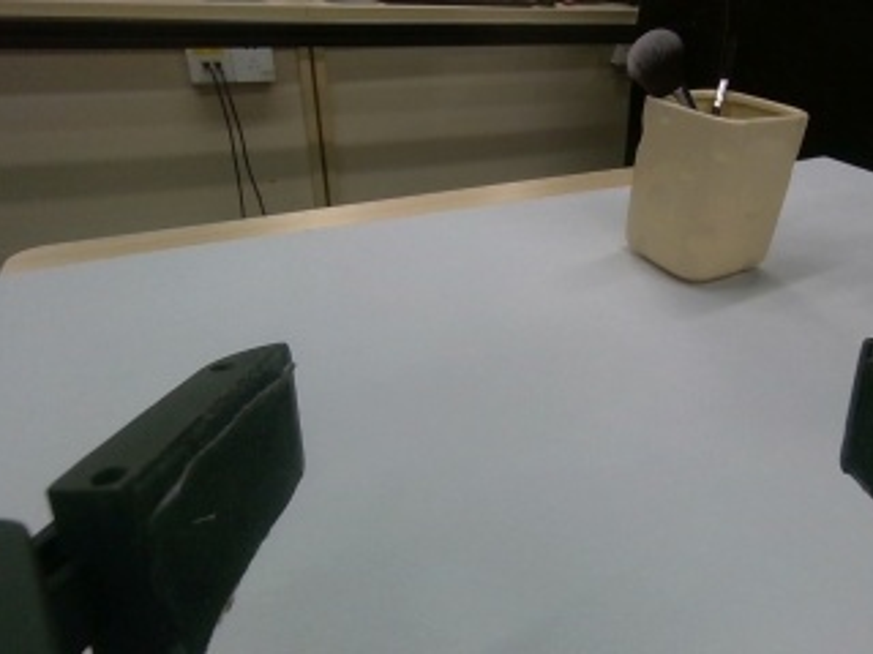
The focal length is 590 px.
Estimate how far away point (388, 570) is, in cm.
20.3
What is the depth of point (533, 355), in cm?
31.6
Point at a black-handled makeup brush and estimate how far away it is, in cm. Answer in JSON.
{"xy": [656, 66], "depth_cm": 36.4}
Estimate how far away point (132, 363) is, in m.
0.29
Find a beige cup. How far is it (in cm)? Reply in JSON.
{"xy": [716, 159], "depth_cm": 34.8}
